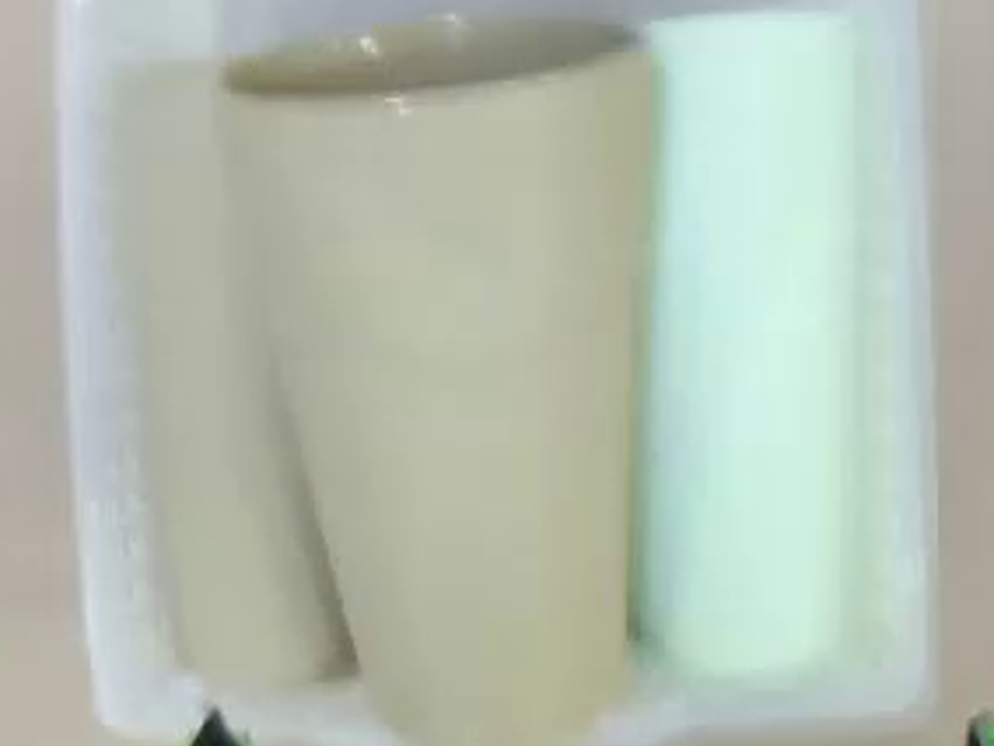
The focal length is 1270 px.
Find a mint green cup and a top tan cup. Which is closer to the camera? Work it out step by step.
Mint green cup: at (743, 387), depth ≈ 28.3 cm
Top tan cup: at (460, 373), depth ≈ 24.2 cm
Depths: 24.2 < 28.3
Answer: top tan cup
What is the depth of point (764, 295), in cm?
28.0
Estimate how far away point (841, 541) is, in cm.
31.1
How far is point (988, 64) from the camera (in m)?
0.365
